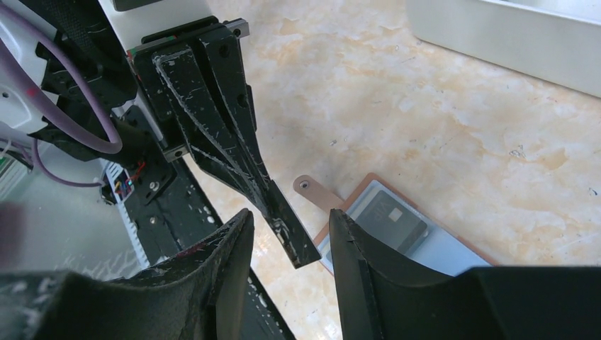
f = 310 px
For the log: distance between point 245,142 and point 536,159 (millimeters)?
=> Looks like 239 mm.
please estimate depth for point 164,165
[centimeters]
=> Its depth is about 44.9 cm.
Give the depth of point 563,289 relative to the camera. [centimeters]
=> That's 3.2 cm.
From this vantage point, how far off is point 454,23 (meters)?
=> The camera is 0.276 m from point 454,23.
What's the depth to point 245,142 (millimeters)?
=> Around 204 mm.
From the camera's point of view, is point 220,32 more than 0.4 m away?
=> No.
